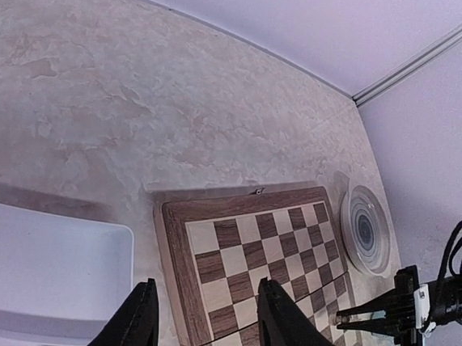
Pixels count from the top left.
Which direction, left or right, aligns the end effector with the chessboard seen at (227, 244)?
right

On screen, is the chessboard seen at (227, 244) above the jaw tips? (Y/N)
Y

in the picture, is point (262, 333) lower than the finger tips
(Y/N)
Y

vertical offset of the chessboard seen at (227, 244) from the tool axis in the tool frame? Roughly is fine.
down by 0.13 m

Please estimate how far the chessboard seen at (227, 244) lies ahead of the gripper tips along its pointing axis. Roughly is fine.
~0.15 m

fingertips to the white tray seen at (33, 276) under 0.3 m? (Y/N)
Y

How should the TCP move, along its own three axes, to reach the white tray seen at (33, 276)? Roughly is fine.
left by 0.14 m, then down by 0.09 m, then forward by 0.07 m

